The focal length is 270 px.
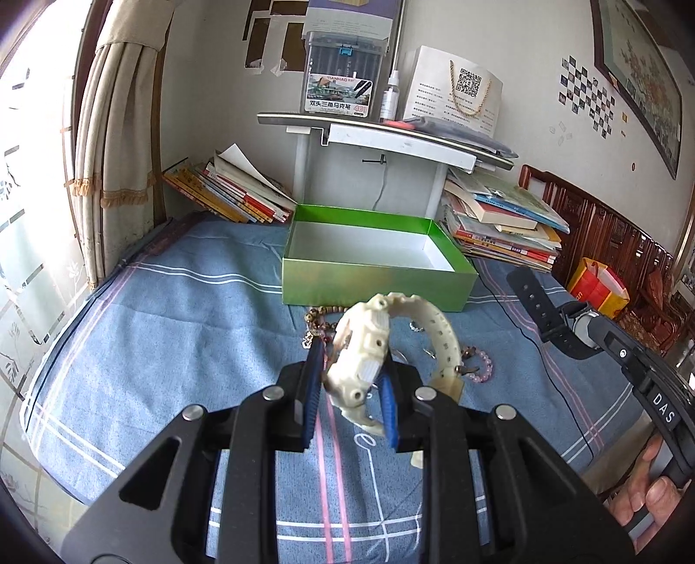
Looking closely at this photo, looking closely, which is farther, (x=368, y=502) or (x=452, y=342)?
(x=368, y=502)

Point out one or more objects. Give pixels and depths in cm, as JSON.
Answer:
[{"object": "open green cardboard box", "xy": [374, 282], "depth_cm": 34.8}, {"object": "chunky cream plastic watch", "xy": [361, 352], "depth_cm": 9.4}]

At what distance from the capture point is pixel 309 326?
0.329 m

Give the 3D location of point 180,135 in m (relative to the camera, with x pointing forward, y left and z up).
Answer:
(0.481, 0.398, 0.335)

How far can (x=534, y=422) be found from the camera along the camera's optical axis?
22.8 cm

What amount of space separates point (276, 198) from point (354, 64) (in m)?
0.322

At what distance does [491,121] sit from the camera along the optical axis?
0.504 meters

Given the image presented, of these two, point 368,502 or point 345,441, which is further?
point 345,441

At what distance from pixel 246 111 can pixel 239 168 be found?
8.17 inches

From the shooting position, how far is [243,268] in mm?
406

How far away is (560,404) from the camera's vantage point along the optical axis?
0.808 ft

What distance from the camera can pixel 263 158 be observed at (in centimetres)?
61.5

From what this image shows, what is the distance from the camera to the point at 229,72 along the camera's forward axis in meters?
0.471

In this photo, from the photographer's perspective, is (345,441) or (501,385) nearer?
(345,441)

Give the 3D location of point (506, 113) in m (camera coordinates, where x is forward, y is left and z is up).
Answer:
(0.579, -0.473, 0.481)

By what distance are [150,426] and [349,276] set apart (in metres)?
0.291

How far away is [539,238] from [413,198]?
0.363 meters

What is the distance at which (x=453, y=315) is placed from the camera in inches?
15.36
